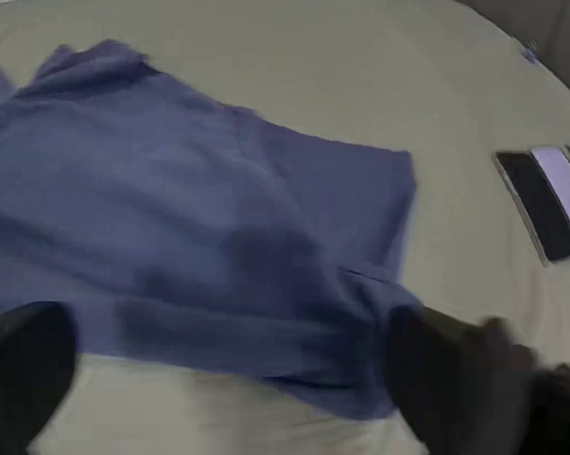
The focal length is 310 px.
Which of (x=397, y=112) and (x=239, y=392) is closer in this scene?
(x=239, y=392)

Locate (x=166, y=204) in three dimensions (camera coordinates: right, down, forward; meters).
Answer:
(-0.087, -0.015, 0.217)

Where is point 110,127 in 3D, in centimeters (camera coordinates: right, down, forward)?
(-16.2, -8.9, 24.6)

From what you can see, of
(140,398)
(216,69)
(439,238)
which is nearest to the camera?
(140,398)

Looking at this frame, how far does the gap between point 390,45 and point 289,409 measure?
56.4 centimetres

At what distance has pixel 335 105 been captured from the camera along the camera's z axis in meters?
0.35

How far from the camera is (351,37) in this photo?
0.48m

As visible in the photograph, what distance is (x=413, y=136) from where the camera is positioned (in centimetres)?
33.9

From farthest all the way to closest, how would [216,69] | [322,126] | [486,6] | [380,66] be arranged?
[486,6] > [380,66] > [216,69] > [322,126]

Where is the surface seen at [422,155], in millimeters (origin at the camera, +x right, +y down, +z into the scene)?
(156, -74, 323)

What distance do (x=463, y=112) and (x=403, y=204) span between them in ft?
0.75

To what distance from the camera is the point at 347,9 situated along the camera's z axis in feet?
1.92

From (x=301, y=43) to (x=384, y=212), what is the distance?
13.14 inches

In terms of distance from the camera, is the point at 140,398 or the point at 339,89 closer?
the point at 140,398

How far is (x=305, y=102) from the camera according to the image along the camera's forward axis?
1.137 feet

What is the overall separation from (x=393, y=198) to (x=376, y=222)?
1.49 inches

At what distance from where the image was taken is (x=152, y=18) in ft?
1.51

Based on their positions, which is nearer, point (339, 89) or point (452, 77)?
point (339, 89)

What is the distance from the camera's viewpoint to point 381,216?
0.872ft

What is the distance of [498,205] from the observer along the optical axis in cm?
30.0

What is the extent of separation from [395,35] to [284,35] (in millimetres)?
240

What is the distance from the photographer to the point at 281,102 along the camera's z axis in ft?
1.12

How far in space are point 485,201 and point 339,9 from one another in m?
0.55
